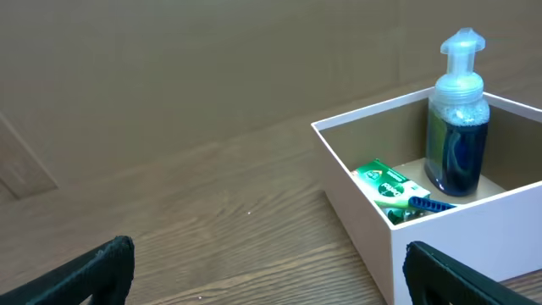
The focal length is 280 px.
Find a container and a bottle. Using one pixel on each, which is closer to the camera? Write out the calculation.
Container: at (439, 224), depth ~ 17.6 cm
Bottle: at (458, 127), depth ~ 27.1 cm
Compare the depths: 17.6 < 27.1
Answer: container
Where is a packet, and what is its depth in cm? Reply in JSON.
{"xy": [385, 183], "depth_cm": 31.8}
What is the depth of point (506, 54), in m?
0.633
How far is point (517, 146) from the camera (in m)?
0.272
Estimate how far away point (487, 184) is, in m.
0.317
